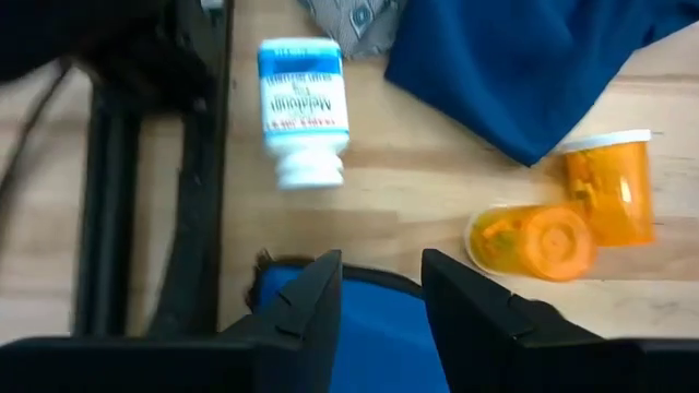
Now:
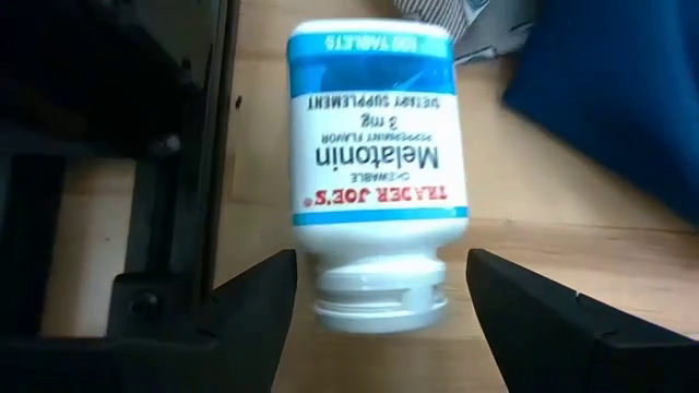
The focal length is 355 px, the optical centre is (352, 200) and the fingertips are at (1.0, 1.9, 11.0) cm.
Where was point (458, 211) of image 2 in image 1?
[342, 132]
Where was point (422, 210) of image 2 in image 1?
[323, 130]
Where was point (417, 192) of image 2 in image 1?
[319, 121]
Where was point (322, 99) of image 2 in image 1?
[273, 78]
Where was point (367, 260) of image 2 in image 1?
[297, 154]
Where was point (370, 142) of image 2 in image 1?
[297, 98]
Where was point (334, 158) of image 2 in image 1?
[280, 106]
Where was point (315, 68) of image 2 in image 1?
[270, 63]
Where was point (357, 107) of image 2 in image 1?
[290, 82]
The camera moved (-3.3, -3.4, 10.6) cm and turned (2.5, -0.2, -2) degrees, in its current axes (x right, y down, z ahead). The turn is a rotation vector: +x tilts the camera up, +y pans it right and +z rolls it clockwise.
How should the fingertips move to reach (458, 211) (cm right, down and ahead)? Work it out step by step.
Match in image 1: (342, 132)
Lens distortion: small
Corrected for the turn = (342, 132) rotated by (-2.5, 0.2, 2) degrees = (345, 148)
Disparity in x = 345 - 458 = -113 px
Pixels from centre = 345 - 352 = -7 px
Depth = (focal length * move right - pixels from centre * move ahead) / disparity = (355 * (-3.3) - (-7) * 10.6) / (-113) = (-1171.5 - (-74.2)) / (-113) = -1097.3 / (-113) = 9.7 cm
Right of the camera = (x - centre x) * depth / focal length = (458 - 352) * 9.7 / 355 = 2.9 cm
Down from the camera = (y - centre y) * depth / focal length = (211 - 200) * 9.7 / 355 = 0.3 cm
Offset = (right, down, depth) - fingertips = (2.9, 0.3, 9.7) - (1.0, 1.9, 11.0) = (1.9, -1.6, -1.3) cm
Would the fingertips close on that exact spot? no
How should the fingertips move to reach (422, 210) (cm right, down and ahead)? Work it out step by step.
Match in image 1: (323, 130)
Lens distortion: small
Corrected for the turn = (323, 130) rotated by (-2.5, 0.2, 2) degrees = (327, 145)
Disparity in x = 327 - 422 = -95 px
Pixels from centre = 327 - 352 = -25 px
Depth = (focal length * move right - pixels from centre * move ahead) / disparity = (355 * (-3.3) - (-25) * 10.6) / (-95) = (-1171.5 - (-265)) / (-95) = -906.5 / (-95) = 9.5 cm
Right of the camera = (x - centre x) * depth / focal length = (422 - 352) * 9.5 / 355 = 1.9 cm
Down from the camera = (y - centre y) * depth / focal length = (210 - 200) * 9.5 / 355 = 0.3 cm
Offset = (right, down, depth) - fingertips = (1.9, 0.3, 9.5) - (1.0, 1.9, 11.0) = (0.9, -1.6, -1.5) cm
Would the fingertips close on that exact spot? no
